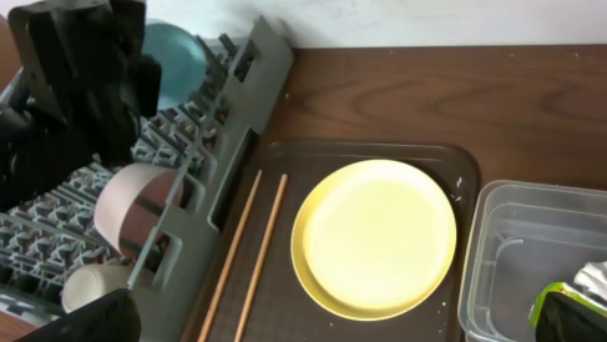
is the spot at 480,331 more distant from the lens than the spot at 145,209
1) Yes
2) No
2

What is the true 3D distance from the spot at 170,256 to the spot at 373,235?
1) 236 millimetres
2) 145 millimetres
1

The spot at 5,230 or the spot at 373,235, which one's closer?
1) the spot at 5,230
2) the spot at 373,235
2

